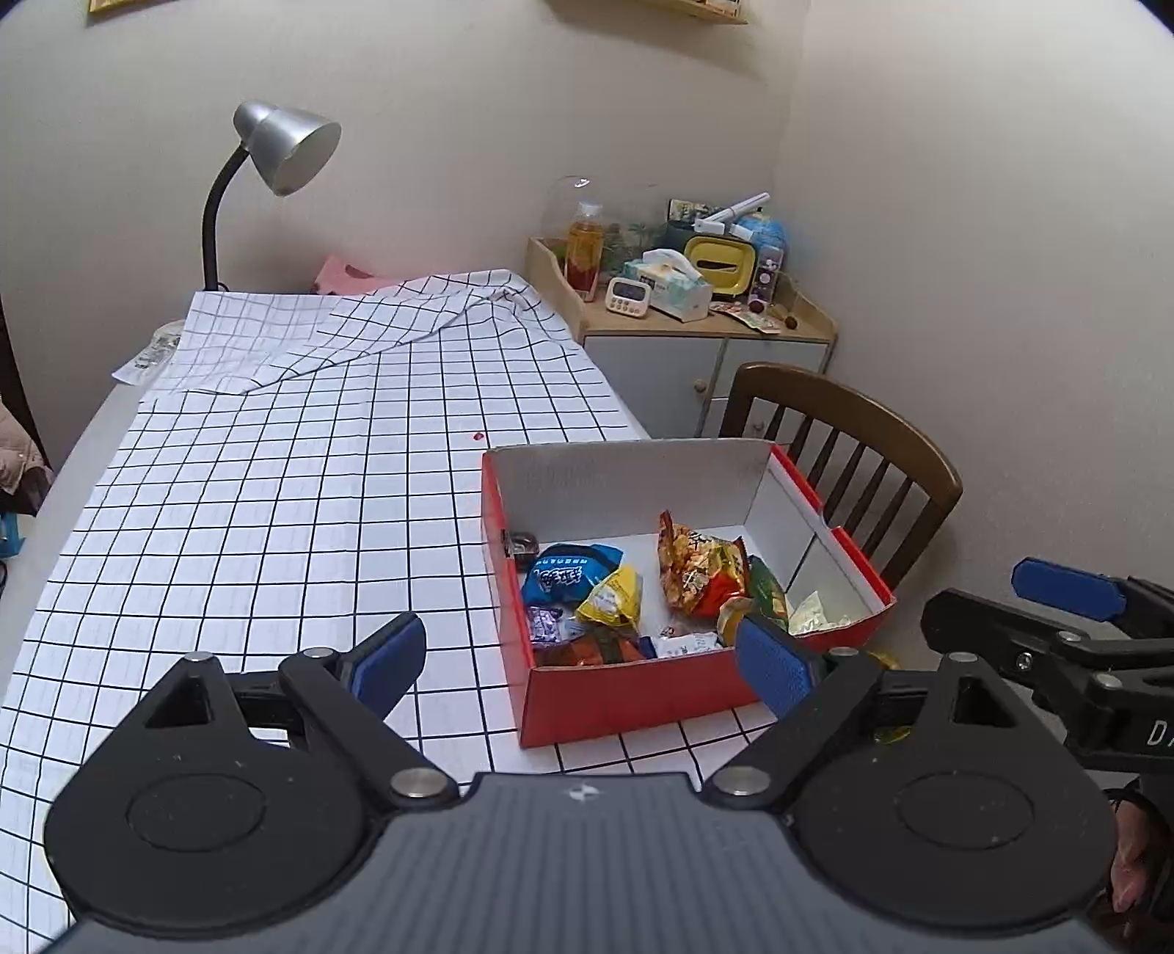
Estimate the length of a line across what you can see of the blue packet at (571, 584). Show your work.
Real span ≈ 5.3 cm
Edges: (570, 608), (573, 544)
Span in pixels = √((573 - 570)² + (608 - 544)²) = 64 px
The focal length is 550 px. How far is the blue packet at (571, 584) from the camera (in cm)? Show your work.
Depth = focal length · real span / span in pixels = 550 · 5.3 / 64 = 45.5 cm
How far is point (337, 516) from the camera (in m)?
0.501
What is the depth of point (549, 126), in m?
0.926
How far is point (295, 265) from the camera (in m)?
0.921
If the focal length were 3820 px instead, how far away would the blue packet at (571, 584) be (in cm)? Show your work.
Depth = focal length · real span / span in pixels = 3820 · 5.3 / 64 = 316.3 cm
